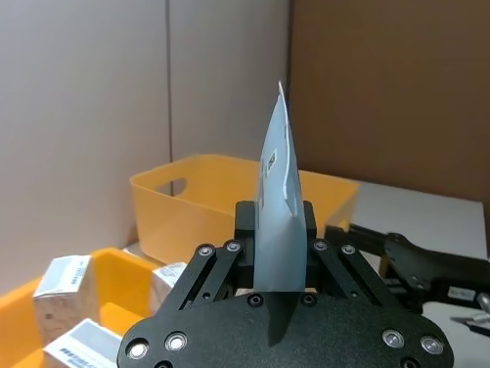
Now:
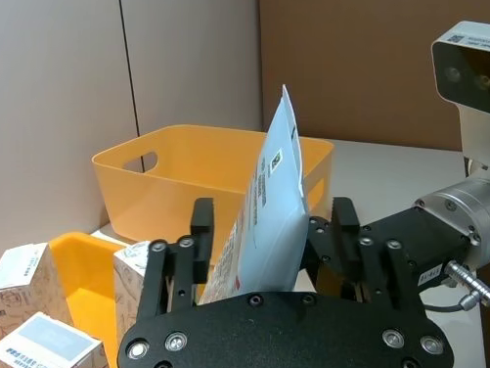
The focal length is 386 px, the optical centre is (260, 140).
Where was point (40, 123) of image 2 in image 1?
[88, 144]
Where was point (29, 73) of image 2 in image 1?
[85, 98]
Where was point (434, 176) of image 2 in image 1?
[453, 224]
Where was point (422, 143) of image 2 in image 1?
[442, 190]
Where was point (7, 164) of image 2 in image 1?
[56, 179]
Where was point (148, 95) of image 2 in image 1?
[183, 124]
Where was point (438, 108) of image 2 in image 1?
[460, 157]
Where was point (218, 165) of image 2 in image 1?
[244, 196]
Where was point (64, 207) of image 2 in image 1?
[99, 223]
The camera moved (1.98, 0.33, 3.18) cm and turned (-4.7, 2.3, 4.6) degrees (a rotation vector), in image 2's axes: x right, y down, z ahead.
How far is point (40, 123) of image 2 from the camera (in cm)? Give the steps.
Match in image 1: (88, 144)
Lens distortion: small
Without the rotation = (88, 144) rotated by (4.7, -2.3, -4.6) degrees = (69, 127)
Parallax in x = 69 − 40 = 29 px
Pixels from centre = 69 − 260 = -191 px
Depth = (focal length × move right − pixels from centre × move ahead) ÷ parallax = (386 × 1.98 − (-191) × 3.18) ÷ 29 = (764.28 − (-607.38)) ÷ 29 = 1371.66 ÷ 29 = 47.3 cm
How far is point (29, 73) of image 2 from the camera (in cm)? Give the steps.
Match in image 1: (85, 98)
Lens distortion: small
Without the rotation = (85, 98) rotated by (4.7, -2.3, -4.6) degrees = (60, 80)
Parallax in x = 60 − 29 = 31 px
Pixels from centre = 60 − 260 = -200 px
Depth = (focal length × move right − pixels from centre × move ahead) ÷ parallax = (386 × 1.98 − (-200) × 3.18) ÷ 31 = (764.28 − (-636)) ÷ 31 = 1400.28 ÷ 31 = 45.2 cm
